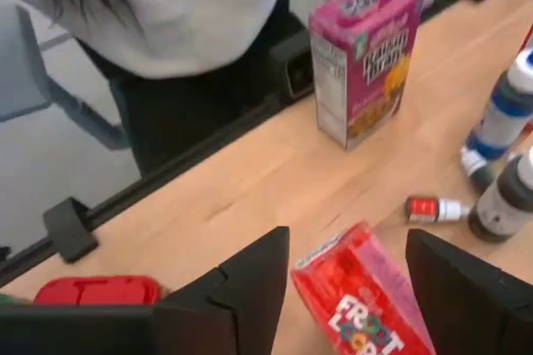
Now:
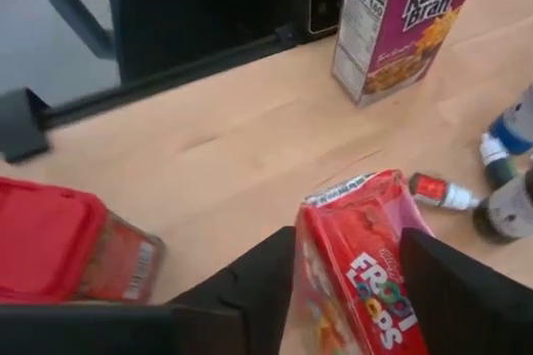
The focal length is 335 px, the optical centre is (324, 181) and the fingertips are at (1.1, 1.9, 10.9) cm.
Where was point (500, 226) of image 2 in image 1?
[491, 227]
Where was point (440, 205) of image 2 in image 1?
[436, 221]
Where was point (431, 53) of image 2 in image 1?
[399, 91]
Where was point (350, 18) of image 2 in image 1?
[322, 83]
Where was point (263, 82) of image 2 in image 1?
[262, 146]
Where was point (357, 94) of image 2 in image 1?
[344, 140]
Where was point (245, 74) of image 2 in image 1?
[246, 143]
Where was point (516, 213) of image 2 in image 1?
[499, 215]
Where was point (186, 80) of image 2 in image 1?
[196, 161]
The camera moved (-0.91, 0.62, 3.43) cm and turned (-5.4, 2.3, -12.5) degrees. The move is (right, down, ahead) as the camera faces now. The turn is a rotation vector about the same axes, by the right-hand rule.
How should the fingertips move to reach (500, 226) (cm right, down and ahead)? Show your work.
In image 1: (491, 227)
Lens distortion: small
With the camera's turn undone = (491, 227) rotated by (5.4, -2.3, 12.5) degrees = (463, 227)
Disparity in x = 463 - 500 = -37 px
Pixels from centre = 463 - 324 = 139 px
Depth = (focal length * move right - pixels from centre * move ahead) / disparity = (335 * (-0.91) - 139 * 3.43) / (-37) = (-304.85 - 476.77) / (-37) = -781.62 / (-37) = 21.1 cm
Right of the camera = (x - centre x) * depth / focal length = (500 - 324) * 21.1 / 335 = 11.1 cm
Down from the camera = (y - centre y) * depth / focal length = (226 - 181) * 21.1 / 335 = 2.8 cm
From the fingertips = (right, down, depth) - fingertips = (11.1, 2.8, 21.1) - (1.1, 1.9, 10.9) = (10.0, 0.9, 10.2) cm
If I closed now, would that point be between the fingertips? no
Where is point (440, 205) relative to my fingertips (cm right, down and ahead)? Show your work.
In image 1: (436, 221)
Lens distortion: small
With the camera's turn undone = (436, 221) rotated by (5.4, -2.3, 12.5) degrees = (413, 210)
Disparity in x = 413 - 440 = -27 px
Pixels from centre = 413 - 324 = 89 px
Depth = (focal length * move right - pixels from centre * move ahead) / disparity = (335 * (-0.91) - 89 * 3.43) / (-27) = (-304.85 - 305.27) / (-27) = -610.12 / (-27) = 22.6 cm
Right of the camera = (x - centre x) * depth / focal length = (440 - 324) * 22.6 / 335 = 7.8 cm
Down from the camera = (y - centre y) * depth / focal length = (205 - 181) * 22.6 / 335 = 1.6 cm
From the fingertips = (right, down, depth) - fingertips = (7.8, 1.6, 22.6) - (1.1, 1.9, 10.9) = (6.7, -0.3, 11.7) cm
If I closed now, would that point be between the fingertips? no
